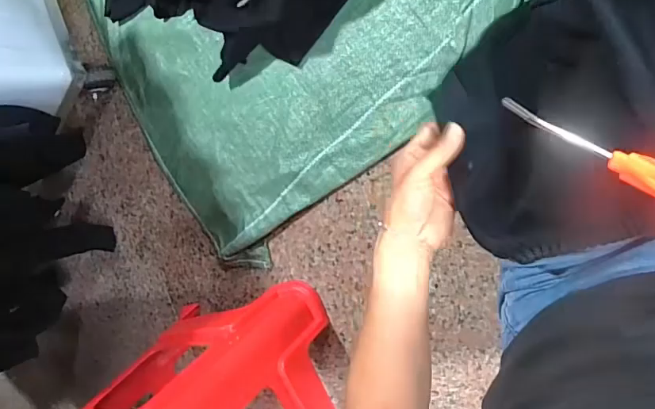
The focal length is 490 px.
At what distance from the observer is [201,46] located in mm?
934

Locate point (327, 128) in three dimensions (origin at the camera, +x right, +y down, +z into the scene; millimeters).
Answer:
(-2, -130, 845)

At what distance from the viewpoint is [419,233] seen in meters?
0.442

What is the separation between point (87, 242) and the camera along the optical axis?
46.13 inches

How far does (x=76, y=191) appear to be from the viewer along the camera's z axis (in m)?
1.239

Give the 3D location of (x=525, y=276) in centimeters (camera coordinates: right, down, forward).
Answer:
(17.1, 6.5, 40.1)

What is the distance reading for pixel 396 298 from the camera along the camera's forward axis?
0.427 metres

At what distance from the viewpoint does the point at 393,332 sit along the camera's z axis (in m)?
0.420

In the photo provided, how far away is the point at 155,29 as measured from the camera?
979 millimetres

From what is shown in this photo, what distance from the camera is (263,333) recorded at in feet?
2.694

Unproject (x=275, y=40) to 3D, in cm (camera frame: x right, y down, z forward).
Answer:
(-10.4, -27.6, 82.1)

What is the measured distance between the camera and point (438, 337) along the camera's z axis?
82.2cm
